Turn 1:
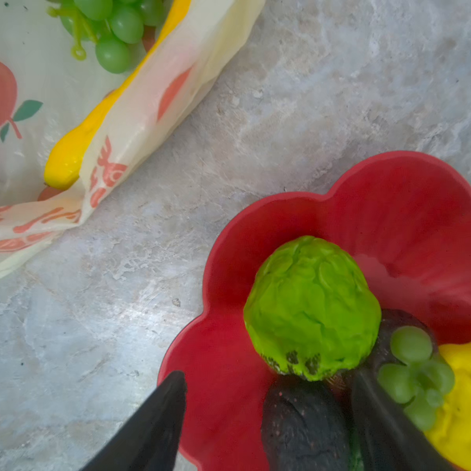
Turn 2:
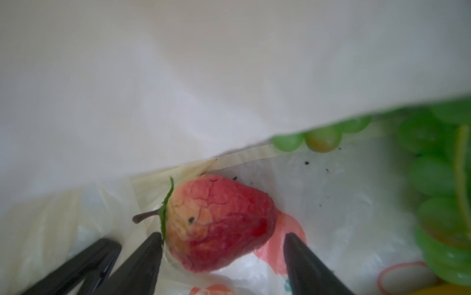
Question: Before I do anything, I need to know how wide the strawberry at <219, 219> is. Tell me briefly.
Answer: Approximately 6.1 centimeters.

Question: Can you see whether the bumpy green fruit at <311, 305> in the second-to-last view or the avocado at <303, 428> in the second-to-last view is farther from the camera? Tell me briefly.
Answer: Looks like the avocado.

